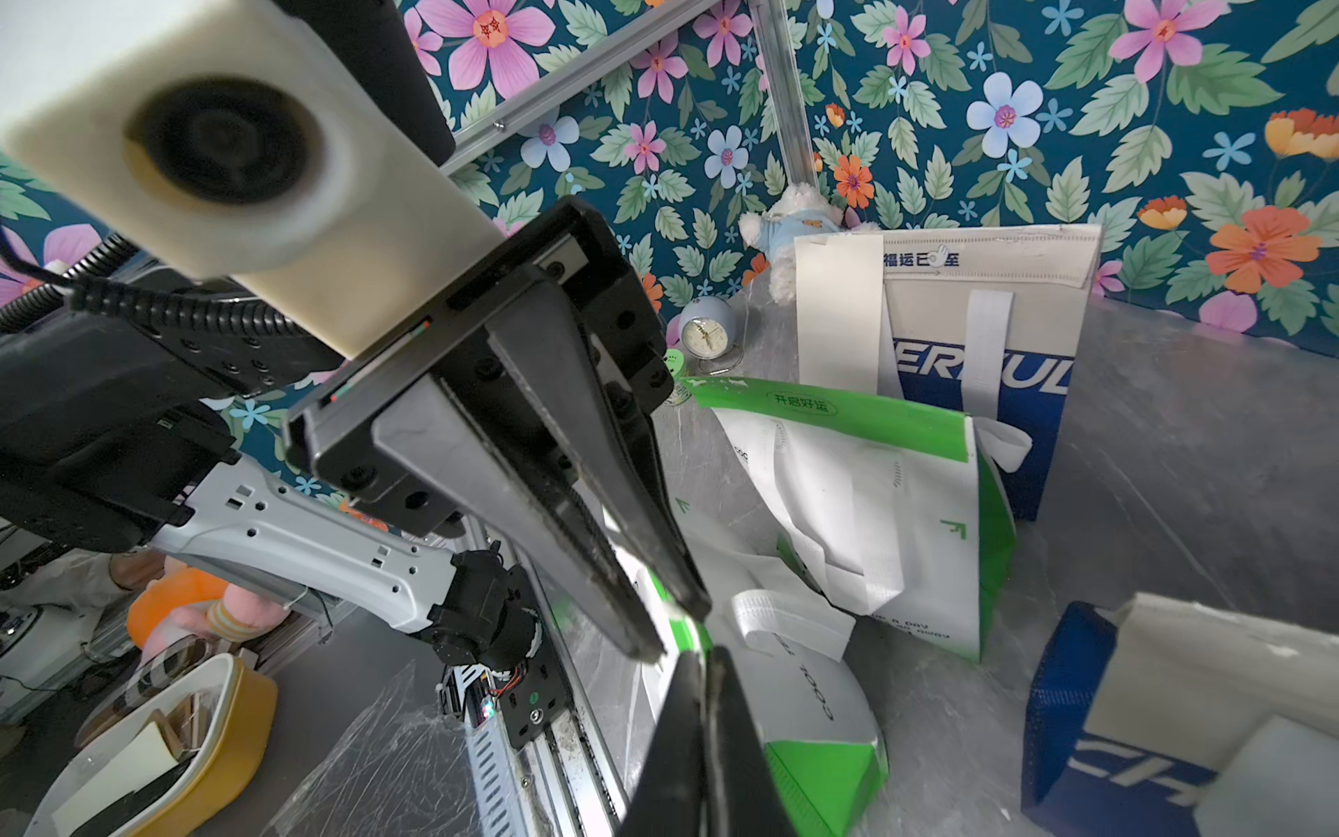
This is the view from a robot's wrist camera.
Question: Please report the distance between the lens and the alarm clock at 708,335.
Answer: Looks like 69.6 centimeters.

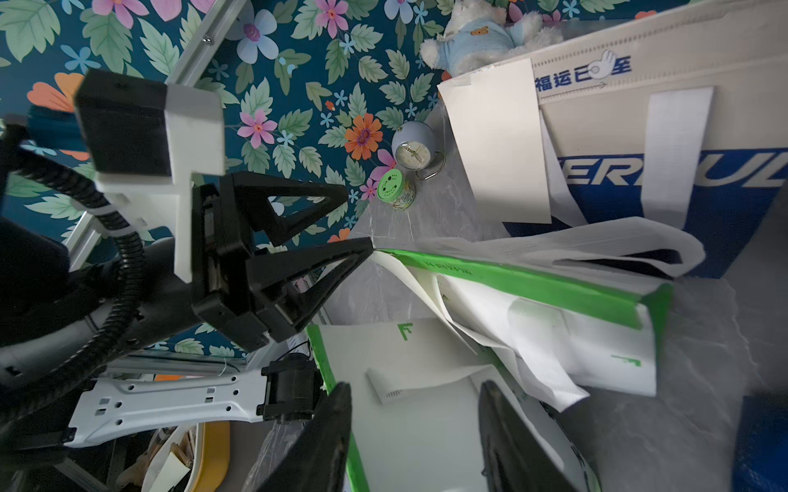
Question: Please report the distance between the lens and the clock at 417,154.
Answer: Looks like 53.0 centimeters.

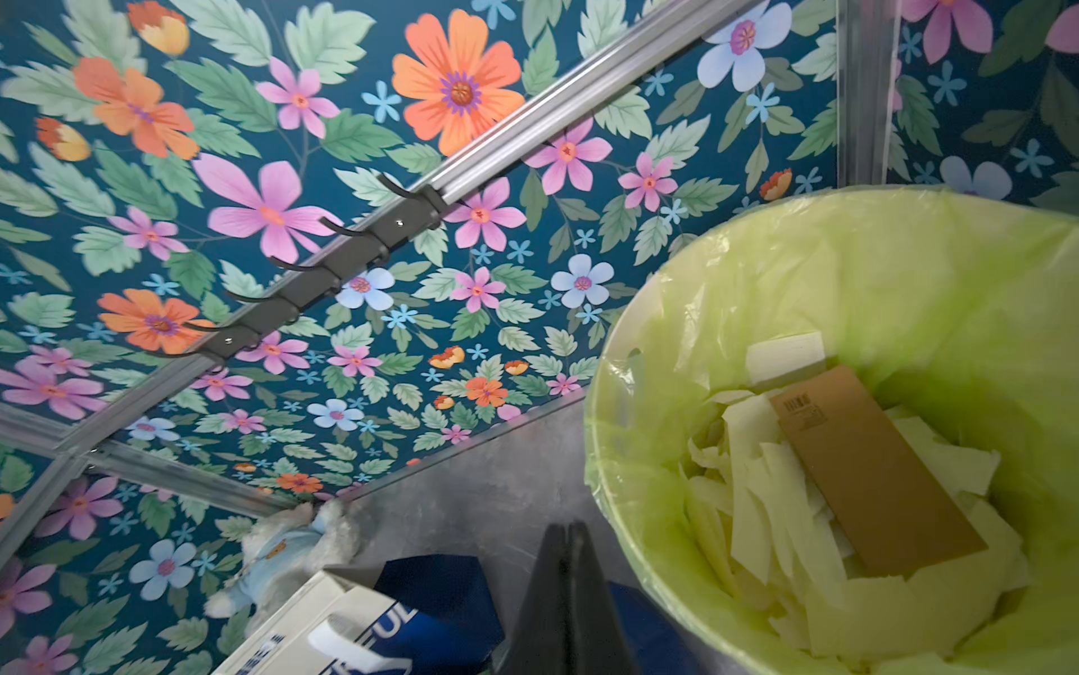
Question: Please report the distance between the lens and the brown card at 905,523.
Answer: Looks like 26.2 centimeters.

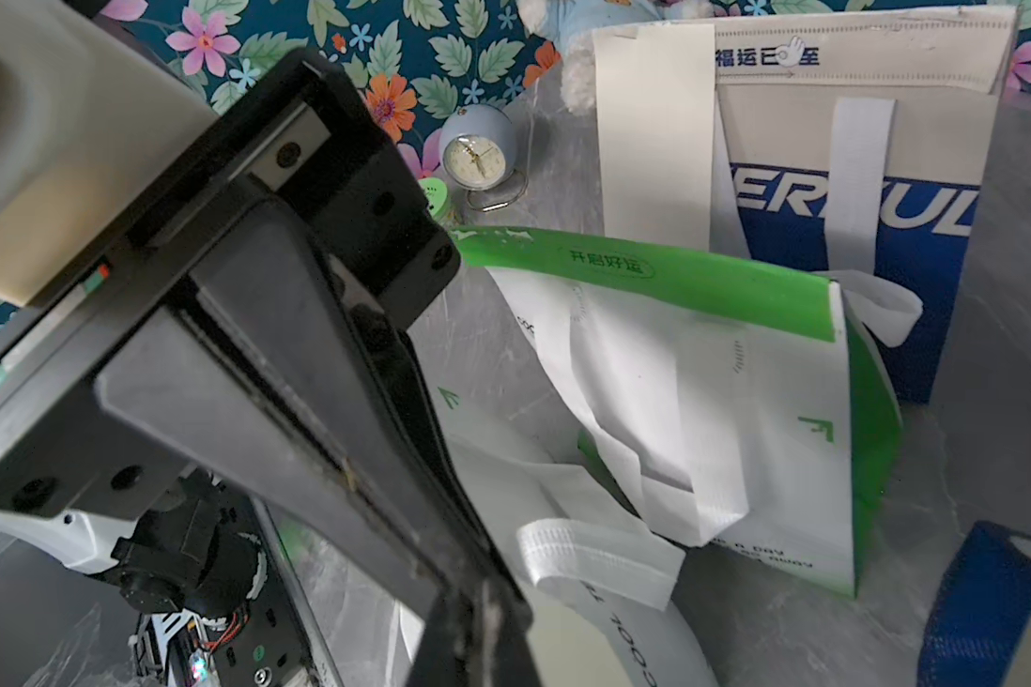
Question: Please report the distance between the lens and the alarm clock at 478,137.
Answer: Looks like 67.5 centimeters.

